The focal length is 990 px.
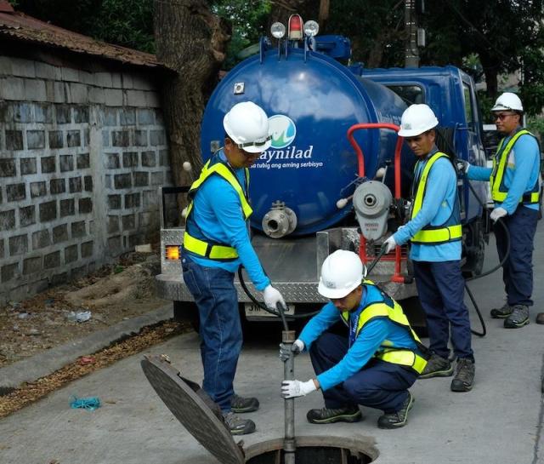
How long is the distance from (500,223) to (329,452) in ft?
11.3

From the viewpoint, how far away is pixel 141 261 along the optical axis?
37.4 feet

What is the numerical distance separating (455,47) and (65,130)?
491 inches

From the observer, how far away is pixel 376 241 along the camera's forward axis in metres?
7.41

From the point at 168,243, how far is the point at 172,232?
10 cm

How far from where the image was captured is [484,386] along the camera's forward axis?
21.8 feet

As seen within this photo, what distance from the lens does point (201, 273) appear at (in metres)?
5.80

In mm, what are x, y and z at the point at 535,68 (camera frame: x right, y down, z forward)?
(6355, -3930, 23953)

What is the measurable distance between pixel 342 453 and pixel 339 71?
3202mm

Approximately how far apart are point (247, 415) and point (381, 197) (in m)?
1.92

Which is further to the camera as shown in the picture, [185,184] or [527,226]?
[185,184]

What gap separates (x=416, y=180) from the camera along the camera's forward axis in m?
6.81

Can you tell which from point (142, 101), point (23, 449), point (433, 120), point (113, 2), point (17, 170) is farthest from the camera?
point (113, 2)

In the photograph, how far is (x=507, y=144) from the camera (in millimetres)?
8305

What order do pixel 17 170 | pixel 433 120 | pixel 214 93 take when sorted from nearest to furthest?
pixel 433 120, pixel 214 93, pixel 17 170

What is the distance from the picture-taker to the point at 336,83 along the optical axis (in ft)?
24.8

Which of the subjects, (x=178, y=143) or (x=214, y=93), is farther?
(x=178, y=143)

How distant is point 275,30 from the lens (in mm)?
7594

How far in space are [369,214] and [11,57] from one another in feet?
13.8

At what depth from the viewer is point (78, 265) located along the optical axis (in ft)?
35.0

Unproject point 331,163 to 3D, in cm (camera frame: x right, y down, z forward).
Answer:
(46, -52, 755)

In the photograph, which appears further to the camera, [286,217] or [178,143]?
[178,143]

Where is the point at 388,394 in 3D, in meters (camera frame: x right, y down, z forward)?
(0.68, 0.94, 5.75)
